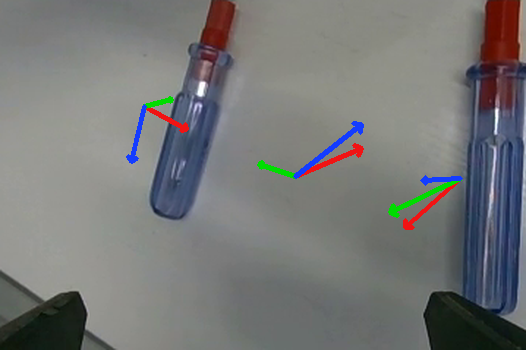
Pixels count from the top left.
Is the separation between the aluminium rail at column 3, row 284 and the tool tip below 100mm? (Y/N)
N.
